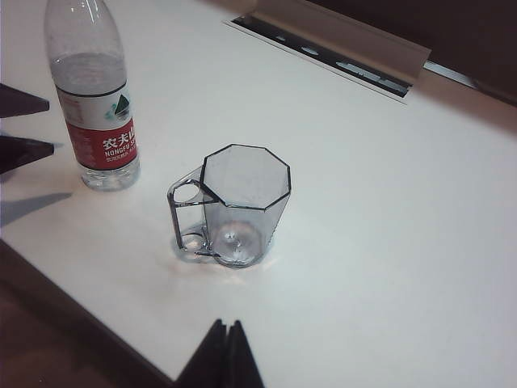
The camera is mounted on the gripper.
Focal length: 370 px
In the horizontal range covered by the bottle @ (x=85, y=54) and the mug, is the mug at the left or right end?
Right
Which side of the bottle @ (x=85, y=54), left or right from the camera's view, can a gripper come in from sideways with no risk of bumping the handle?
Left
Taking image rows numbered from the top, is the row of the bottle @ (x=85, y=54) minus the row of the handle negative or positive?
Negative
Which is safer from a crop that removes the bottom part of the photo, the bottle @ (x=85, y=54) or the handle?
The bottle
